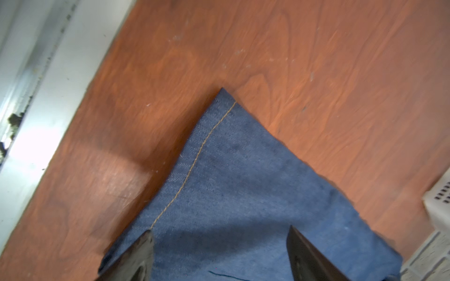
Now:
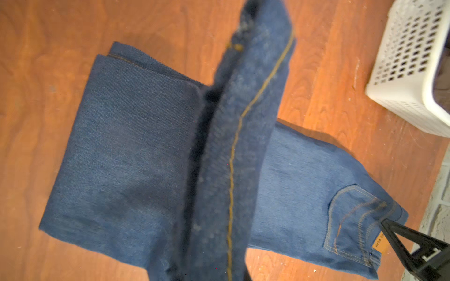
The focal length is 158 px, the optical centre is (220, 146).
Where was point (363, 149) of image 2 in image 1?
[398, 233]
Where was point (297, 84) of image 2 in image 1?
[395, 189]
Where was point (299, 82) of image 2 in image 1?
[397, 187]
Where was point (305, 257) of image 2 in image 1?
out of view
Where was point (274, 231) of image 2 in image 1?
out of view
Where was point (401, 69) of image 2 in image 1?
out of view
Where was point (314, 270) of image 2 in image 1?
out of view
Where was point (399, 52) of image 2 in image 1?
out of view
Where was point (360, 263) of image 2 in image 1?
out of view
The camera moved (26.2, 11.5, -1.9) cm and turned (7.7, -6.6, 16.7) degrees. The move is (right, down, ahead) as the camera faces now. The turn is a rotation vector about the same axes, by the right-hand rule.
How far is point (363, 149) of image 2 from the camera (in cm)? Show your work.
Match in image 1: (398, 233)
Lens distortion: small, but non-square pixels can throw off triangulation
Depth by eye ≈ 37.8 cm
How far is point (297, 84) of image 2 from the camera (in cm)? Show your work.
Match in image 1: (395, 189)
Lens distortion: small
With the camera's turn undone = (395, 189) rotated by (-7.7, 6.6, -16.7) degrees = (457, 155)
Disparity in x = 457 − 297 = 160 px
Pixels from centre = 457 − 220 = 237 px
Depth = (focal length × move right − pixels from centre × move ahead) ÷ disparity = (158 × 26.2 − 237 × (-1.9)) ÷ 160 = (4139.6 − (-450.3)) ÷ 160 = 4589.9 ÷ 160 = 28.7 cm
